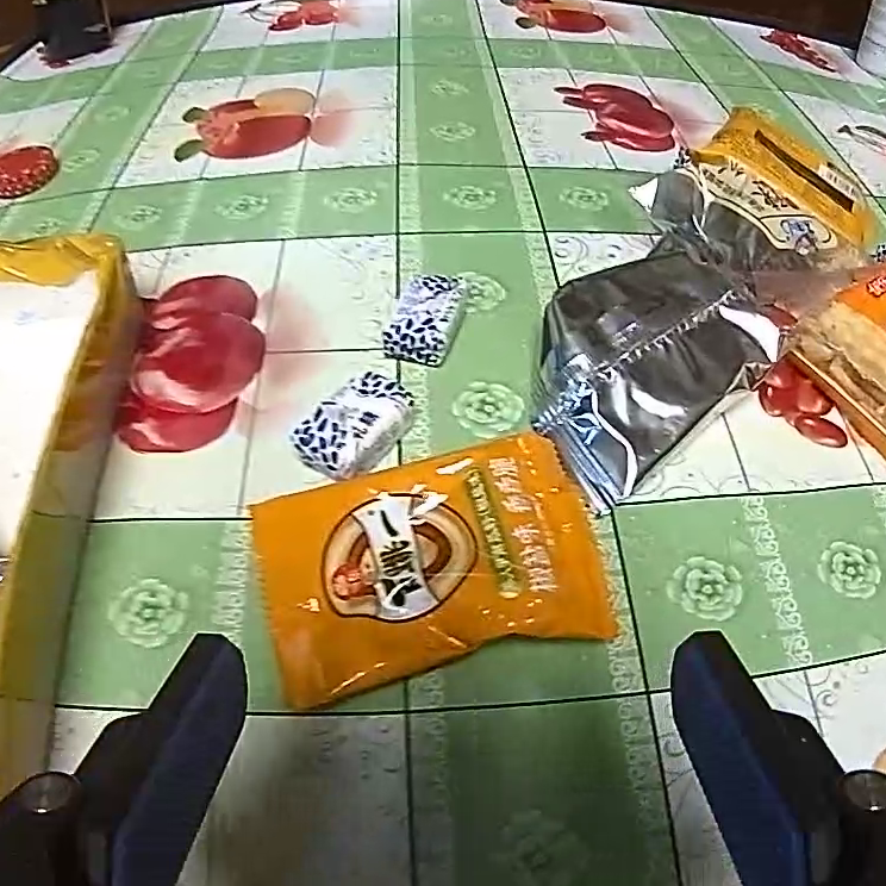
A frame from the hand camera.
In the image, which direction should the orange pack near (397, 571) be nudged to increase its distance from the silver foil pack near (642, 344), right or left?
Options: left | right
=> left
If x-coordinates increased from the right edge toward the left edge, would the orange pack near (397, 571) have a lower x-coordinate than the silver foil pack near (642, 344)?
Options: yes | no
=> no
